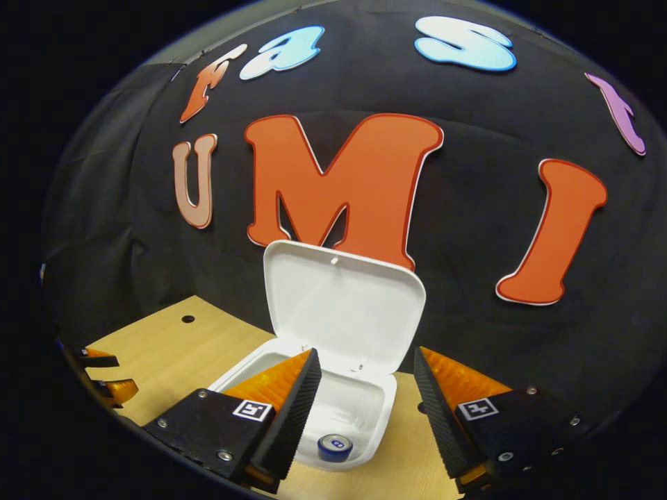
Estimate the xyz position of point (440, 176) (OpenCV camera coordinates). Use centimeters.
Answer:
(14.6, -11.9, 27.0)

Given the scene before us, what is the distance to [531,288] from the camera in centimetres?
25.3

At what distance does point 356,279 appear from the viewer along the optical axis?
21.2cm

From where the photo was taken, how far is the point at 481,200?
0.836ft

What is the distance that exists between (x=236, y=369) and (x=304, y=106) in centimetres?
46.4

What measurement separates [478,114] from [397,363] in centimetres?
39.5

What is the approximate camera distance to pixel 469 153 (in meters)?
0.24

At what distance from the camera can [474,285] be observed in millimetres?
304

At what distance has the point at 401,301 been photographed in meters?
0.20

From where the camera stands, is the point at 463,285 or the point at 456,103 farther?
the point at 463,285

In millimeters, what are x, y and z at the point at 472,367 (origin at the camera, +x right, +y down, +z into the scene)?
(309, 310, 371)

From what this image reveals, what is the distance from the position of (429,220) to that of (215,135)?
19.97 inches

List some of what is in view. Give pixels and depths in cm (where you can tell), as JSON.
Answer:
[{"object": "blue pop can", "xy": [334, 446]}, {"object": "raised lid", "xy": [342, 312], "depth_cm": 23.3}]

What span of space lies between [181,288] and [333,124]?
91.2 cm

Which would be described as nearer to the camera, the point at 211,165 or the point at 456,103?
the point at 456,103

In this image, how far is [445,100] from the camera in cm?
21.9

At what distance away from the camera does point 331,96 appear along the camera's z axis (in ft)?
0.93

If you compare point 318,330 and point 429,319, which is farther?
point 429,319
